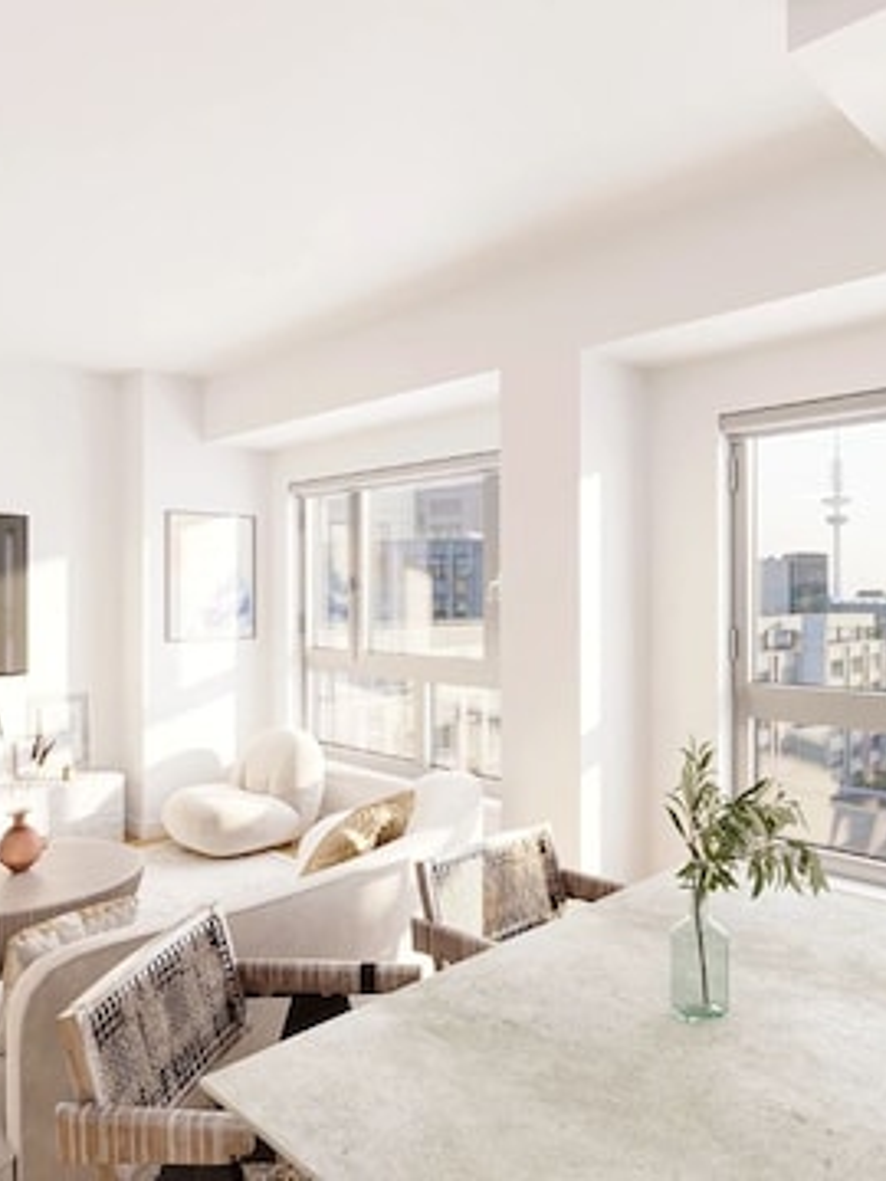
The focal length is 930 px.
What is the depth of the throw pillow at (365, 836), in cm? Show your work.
Endpoints: (301, 855), (414, 808)
Physical size: about 37.7 cm
Apparent size = sqrt((414 - 301)^2 + (855 - 808)^2) = 122 px
Distance = focal length * physical size / apparent size = 930 * 37.7 / 122 = 287.4 cm
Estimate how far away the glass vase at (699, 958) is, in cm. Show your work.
Endpoints: (700, 897), (699, 1019)
Physical size: about 20.5 cm
Apparent size = sqrt((700 - 699)^2 + (1019 - 897)^2) = 122 px
Distance = focal length * physical size / apparent size = 930 * 20.5 / 122 = 156.3 cm
